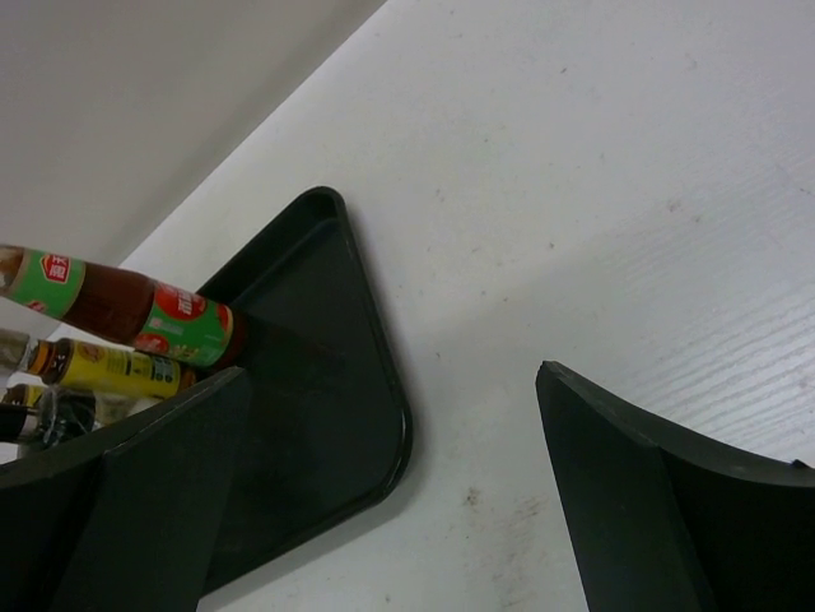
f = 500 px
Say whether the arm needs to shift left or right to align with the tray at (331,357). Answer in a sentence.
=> That's left.
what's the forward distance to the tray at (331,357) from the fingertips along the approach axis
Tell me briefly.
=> 11 centimetres forward.
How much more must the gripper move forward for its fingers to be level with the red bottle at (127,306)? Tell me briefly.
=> 14 centimetres ahead.
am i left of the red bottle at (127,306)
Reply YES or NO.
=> NO
